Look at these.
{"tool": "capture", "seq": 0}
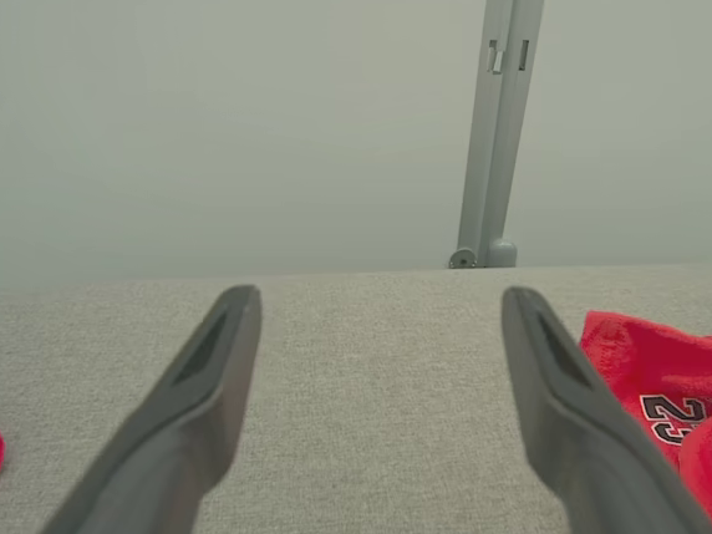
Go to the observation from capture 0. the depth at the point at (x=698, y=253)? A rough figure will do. The range from the camera to the point at (x=698, y=253) is 0.87 meters.
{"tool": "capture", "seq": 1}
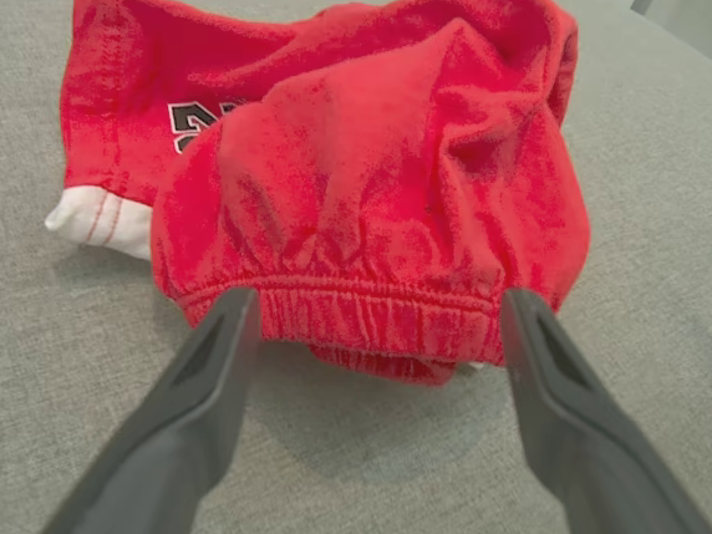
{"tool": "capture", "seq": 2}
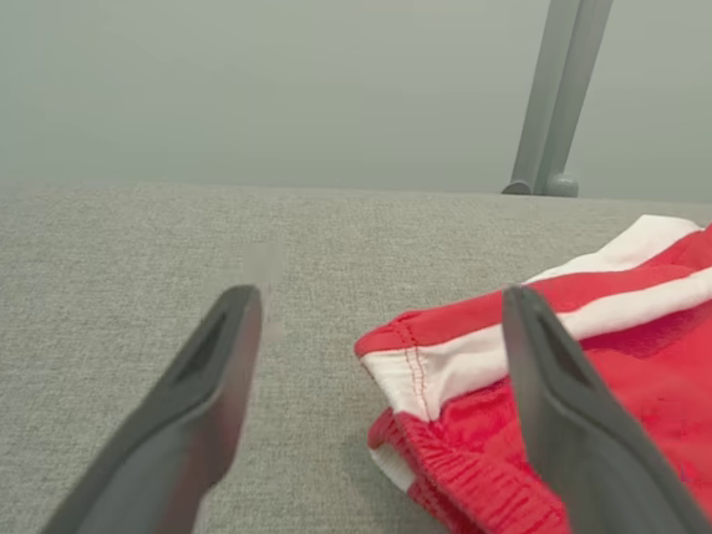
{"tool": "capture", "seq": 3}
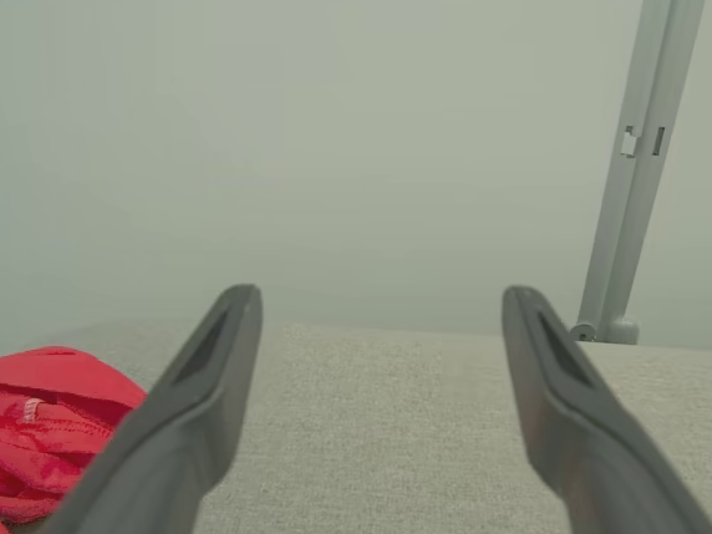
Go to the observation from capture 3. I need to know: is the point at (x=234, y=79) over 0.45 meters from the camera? yes
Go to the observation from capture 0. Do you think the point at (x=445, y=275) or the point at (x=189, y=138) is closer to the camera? Of the point at (x=445, y=275) and the point at (x=189, y=138), the one in front from the camera's view is the point at (x=445, y=275).
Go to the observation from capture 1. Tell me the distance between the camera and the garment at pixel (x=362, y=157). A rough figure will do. The z-distance from the camera to the garment at pixel (x=362, y=157) is 0.16 meters.
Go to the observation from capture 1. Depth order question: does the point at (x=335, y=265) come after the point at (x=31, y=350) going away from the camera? no
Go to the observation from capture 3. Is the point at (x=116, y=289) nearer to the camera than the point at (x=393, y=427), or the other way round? Checking the point at (x=393, y=427) against the point at (x=116, y=289), the one with less depth is the point at (x=393, y=427).
